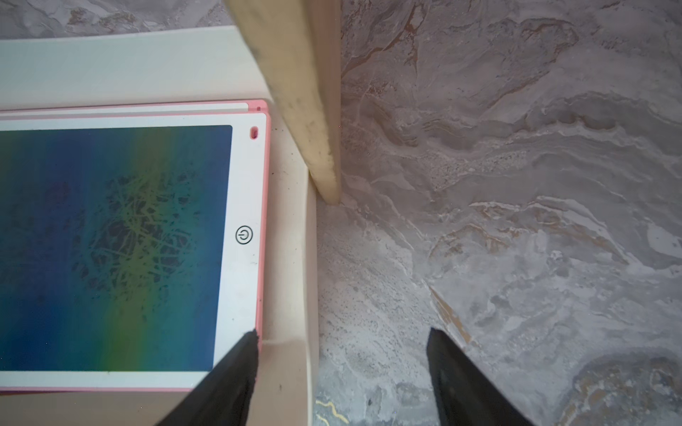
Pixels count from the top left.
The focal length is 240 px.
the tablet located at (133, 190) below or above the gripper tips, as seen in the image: above
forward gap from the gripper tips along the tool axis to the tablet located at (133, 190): 10.6 centimetres
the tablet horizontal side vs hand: left
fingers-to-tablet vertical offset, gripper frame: up: 1.9 centimetres
